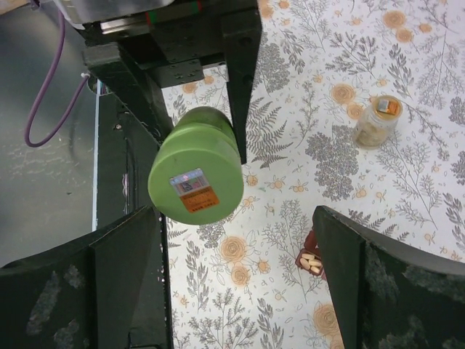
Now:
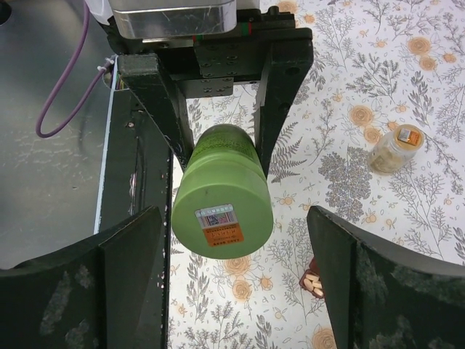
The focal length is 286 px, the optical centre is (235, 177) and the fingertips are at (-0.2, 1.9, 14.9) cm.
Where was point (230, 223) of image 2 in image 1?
[204, 187]
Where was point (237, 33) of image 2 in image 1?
[187, 12]
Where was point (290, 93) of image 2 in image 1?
[248, 64]
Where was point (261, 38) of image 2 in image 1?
[211, 14]
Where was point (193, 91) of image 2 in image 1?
[166, 80]
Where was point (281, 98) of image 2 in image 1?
[242, 71]
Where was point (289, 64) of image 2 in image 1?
[240, 34]
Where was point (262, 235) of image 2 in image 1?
[236, 196]
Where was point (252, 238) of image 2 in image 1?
[227, 199]
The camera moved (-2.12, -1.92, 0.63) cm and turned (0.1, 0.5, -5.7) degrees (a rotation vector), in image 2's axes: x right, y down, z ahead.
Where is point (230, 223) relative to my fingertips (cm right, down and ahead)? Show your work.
In image 1: (204, 187)
Lens distortion: small
Without the rotation = (204, 187) rotated by (-0.1, -0.5, 5.7) degrees = (201, 184)
Parallax in y = 184 - 223 = -39 px
Pixels from centre = 184 - 177 = 7 px
Depth = (focal length * move down - pixels from centre * move ahead) / parallax = (286 * (-1.92) - 7 * 0.63) / (-39) = (-549.12 - 4.41) / (-39) = -553.53 / (-39) = 14.2 cm
Right of the camera = (x - centre x) * depth / focal length = (230 - 235) * 14.2 / 286 = -0.2 cm
Down from the camera = (y - centre y) * depth / focal length = (223 - 177) * 14.2 / 286 = 2.3 cm
From the fingertips = (right, down, depth) - fingertips = (-0.2, 2.3, 14.2) - (-0.2, 1.9, 14.9) = (0.0, 0.4, -0.7) cm
Would closing now pinch that exact spot? yes
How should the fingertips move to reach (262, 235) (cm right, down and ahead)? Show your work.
In image 1: (236, 196)
Lens distortion: small
Without the rotation = (236, 196) rotated by (-0.1, -0.5, 5.7) degrees = (232, 196)
Parallax in y = 196 - 235 = -39 px
Pixels from centre = 196 - 177 = 19 px
Depth = (focal length * move down - pixels from centre * move ahead) / parallax = (286 * (-1.92) - 19 * 0.63) / (-39) = (-549.12 - 11.97) / (-39) = -561.09 / (-39) = 14.4 cm
Right of the camera = (x - centre x) * depth / focal length = (262 - 235) * 14.4 / 286 = 1.4 cm
Down from the camera = (y - centre y) * depth / focal length = (235 - 177) * 14.4 / 286 = 2.9 cm
From the fingertips = (right, down, depth) - fingertips = (1.4, 2.9, 14.4) - (-0.2, 1.9, 14.9) = (1.6, 1.0, -0.5) cm
Would closing now pinch that exact spot? yes
